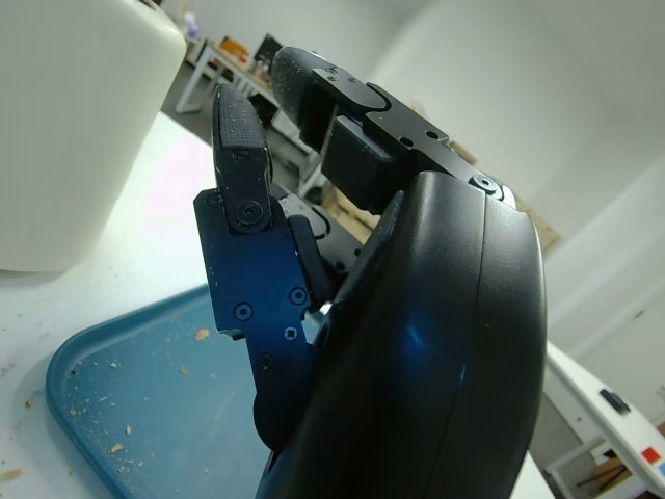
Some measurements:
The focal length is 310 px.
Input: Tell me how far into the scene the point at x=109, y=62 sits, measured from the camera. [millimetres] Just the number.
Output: 132
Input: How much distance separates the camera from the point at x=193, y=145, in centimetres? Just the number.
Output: 50.7
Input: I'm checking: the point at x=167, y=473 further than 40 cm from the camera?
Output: no
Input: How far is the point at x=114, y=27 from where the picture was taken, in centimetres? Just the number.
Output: 12.5
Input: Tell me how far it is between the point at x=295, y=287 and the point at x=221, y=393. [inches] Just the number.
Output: 6.4
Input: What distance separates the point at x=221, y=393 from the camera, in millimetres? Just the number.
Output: 200
